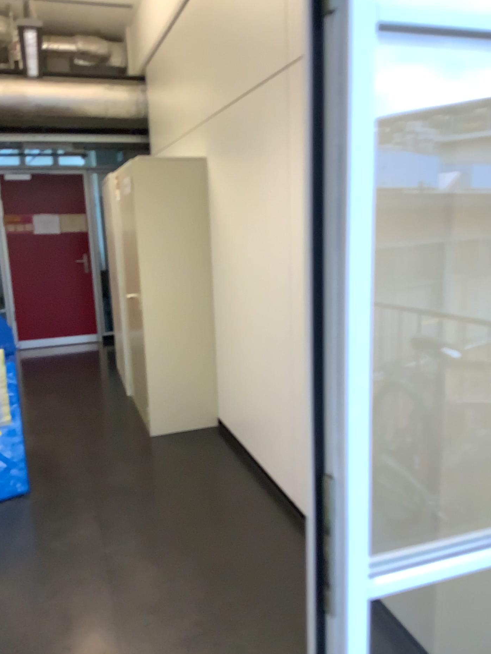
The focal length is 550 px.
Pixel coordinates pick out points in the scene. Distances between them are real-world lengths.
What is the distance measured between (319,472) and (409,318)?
1080mm

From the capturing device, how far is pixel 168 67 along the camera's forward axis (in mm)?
4725

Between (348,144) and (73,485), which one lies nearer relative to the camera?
(348,144)

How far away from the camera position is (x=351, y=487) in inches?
30.4

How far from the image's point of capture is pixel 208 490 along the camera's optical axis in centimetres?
310

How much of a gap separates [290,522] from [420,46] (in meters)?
2.34

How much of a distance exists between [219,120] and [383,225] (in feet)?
6.51

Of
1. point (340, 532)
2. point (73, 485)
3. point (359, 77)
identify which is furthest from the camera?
point (73, 485)

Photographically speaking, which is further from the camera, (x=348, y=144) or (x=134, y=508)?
(x=134, y=508)

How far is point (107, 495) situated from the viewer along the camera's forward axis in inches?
120

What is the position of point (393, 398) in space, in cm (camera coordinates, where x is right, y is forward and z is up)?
(51, 190, -24)

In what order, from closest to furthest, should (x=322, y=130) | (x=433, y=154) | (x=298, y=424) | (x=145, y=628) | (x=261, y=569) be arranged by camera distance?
(x=322, y=130), (x=433, y=154), (x=145, y=628), (x=261, y=569), (x=298, y=424)

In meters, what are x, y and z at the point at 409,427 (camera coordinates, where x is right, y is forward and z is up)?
(0.54, 1.83, -0.33)

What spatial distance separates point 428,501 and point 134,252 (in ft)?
9.31

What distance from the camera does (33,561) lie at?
247 cm

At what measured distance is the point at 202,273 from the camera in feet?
12.8

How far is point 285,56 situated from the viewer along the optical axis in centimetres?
242

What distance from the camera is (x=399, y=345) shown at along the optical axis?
1.85 meters

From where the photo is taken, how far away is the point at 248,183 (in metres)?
3.04

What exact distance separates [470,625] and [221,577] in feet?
3.53

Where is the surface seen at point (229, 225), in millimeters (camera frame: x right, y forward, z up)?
(-100, 3468, 635)

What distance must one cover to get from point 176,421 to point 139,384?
58 centimetres

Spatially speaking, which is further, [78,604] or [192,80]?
[192,80]
